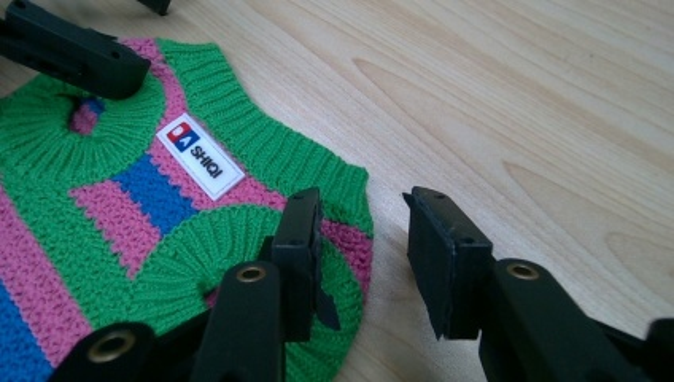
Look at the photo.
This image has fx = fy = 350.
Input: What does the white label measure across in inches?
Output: 0.6 inches
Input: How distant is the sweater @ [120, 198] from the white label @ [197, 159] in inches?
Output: 1.2 inches
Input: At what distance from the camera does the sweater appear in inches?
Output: 4.7 inches
